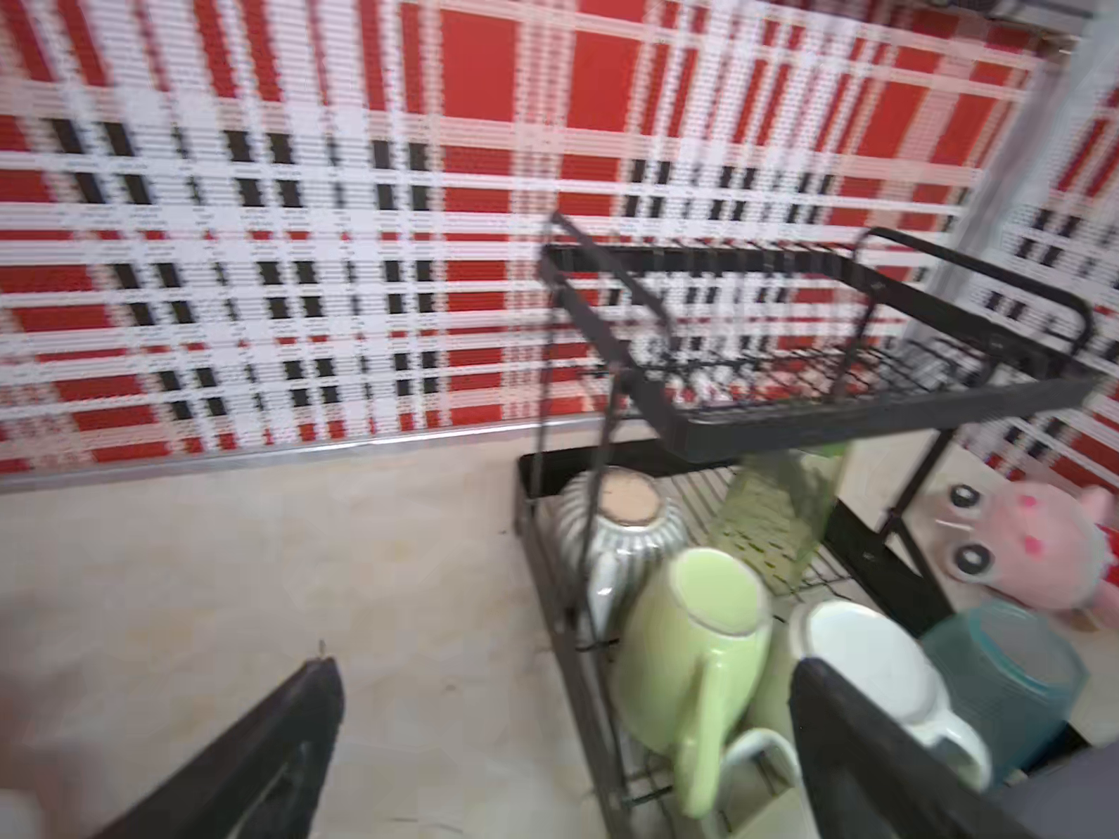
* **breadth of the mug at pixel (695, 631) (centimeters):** 7.4
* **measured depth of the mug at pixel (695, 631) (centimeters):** 24.9
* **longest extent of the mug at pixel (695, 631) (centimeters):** 11.6
